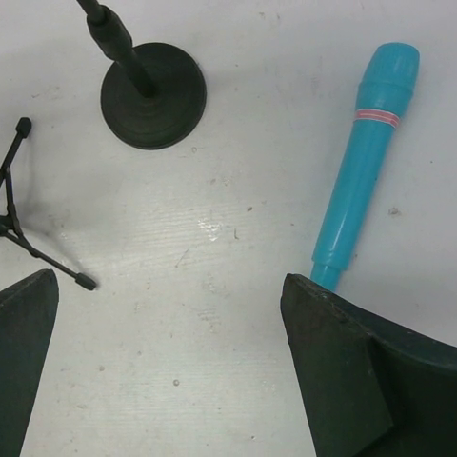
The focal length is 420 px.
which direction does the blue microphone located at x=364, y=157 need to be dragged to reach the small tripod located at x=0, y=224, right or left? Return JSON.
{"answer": "left"}
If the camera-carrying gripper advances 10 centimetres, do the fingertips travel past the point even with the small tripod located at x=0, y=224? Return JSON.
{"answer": false}
